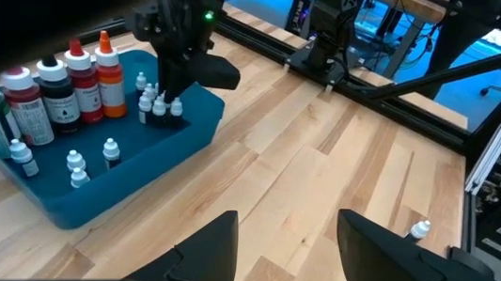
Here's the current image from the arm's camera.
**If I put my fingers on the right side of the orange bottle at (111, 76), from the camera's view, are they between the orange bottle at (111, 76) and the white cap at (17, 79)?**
No

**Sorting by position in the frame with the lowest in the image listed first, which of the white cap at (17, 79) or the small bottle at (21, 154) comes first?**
The small bottle

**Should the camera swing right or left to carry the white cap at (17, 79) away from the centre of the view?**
Right

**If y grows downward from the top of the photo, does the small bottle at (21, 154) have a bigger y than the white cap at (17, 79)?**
Yes

